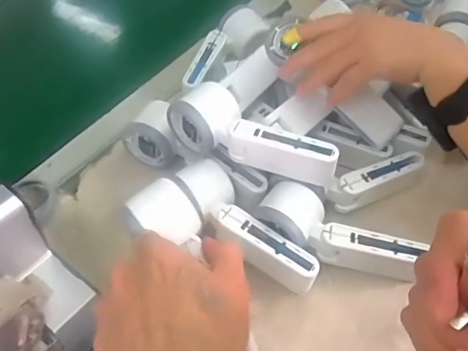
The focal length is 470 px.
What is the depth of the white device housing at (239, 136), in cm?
45.5
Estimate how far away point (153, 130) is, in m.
0.488
